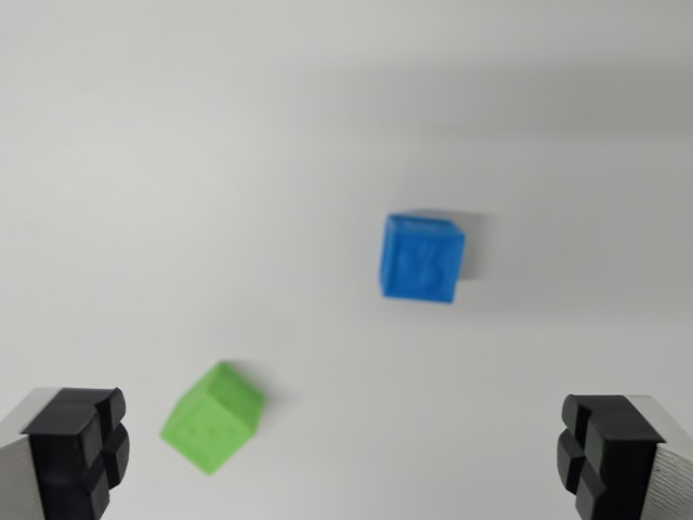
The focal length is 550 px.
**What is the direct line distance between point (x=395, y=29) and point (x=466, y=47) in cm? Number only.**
5

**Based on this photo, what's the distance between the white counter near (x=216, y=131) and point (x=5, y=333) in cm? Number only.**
25

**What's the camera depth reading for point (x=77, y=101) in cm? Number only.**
42

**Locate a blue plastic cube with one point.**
(x=421, y=258)

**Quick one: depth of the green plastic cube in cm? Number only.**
43

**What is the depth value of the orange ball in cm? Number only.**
not found

